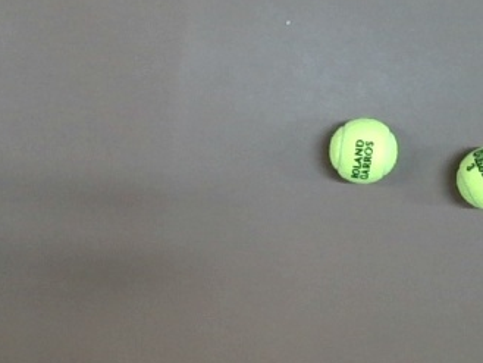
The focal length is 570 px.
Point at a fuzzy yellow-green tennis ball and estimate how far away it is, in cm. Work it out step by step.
Position in the image: (364, 146)
Opposite edges: (329, 151), (397, 151)
Size in the image = 397 − 329 = 68 px
Physical size ≈ 6.7 cm
Distance from the camera = focal length × physical size / size in the image = 570 × 6.7 / 68 = 56.2 cm
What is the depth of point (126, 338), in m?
0.657
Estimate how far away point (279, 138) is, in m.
0.630
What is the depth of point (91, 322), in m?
0.657
